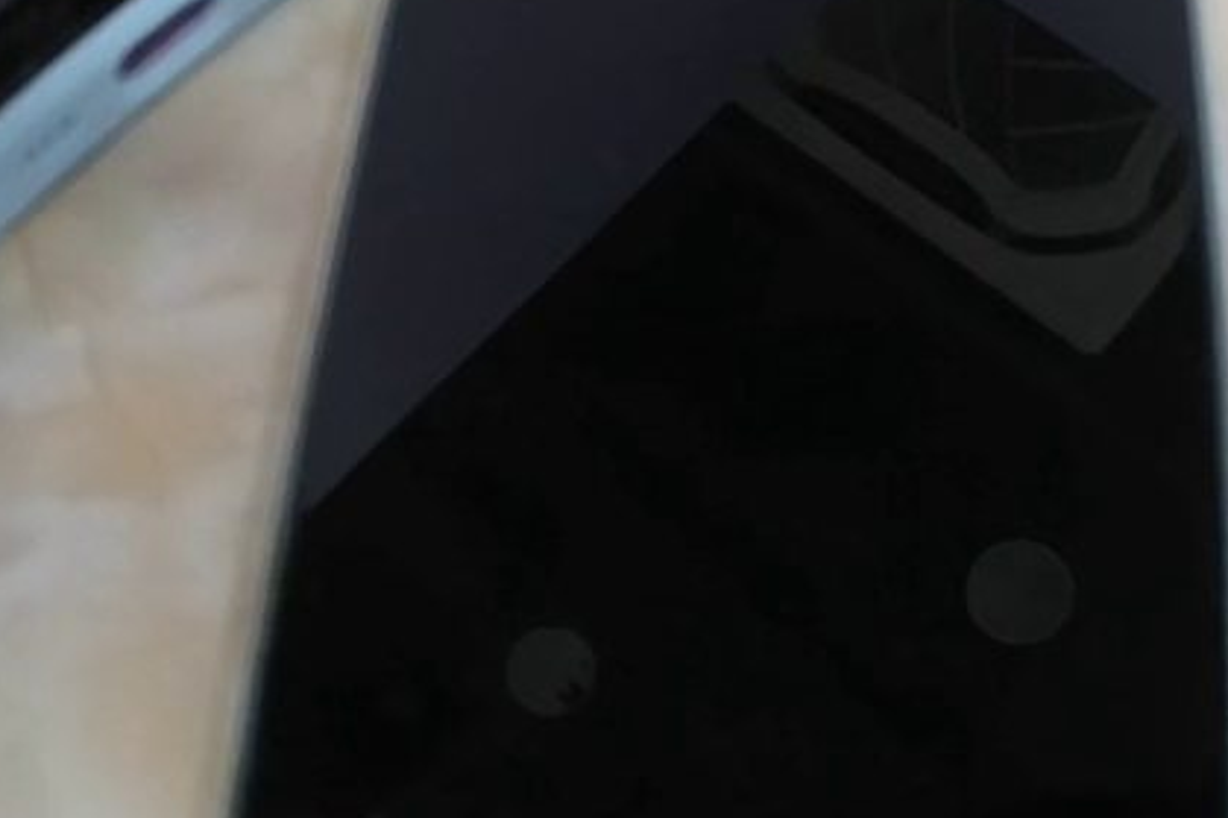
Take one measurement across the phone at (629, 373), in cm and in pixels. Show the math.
True size: about 7.0 cm
Endpoints: (309, 373), (1220, 373)
Apparent size = 1220 - 309 = 911 px
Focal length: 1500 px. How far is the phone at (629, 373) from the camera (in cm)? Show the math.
Distance from the camera = focal length * true size / apparent size = 1500 * 7.0 / 911 = 11.5 cm
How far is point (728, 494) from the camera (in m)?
0.108
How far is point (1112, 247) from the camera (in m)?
0.116
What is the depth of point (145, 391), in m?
0.122
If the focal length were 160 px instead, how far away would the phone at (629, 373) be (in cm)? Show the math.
Distance from the camera = focal length * true size / apparent size = 160 * 7.0 / 911 = 1.2 cm
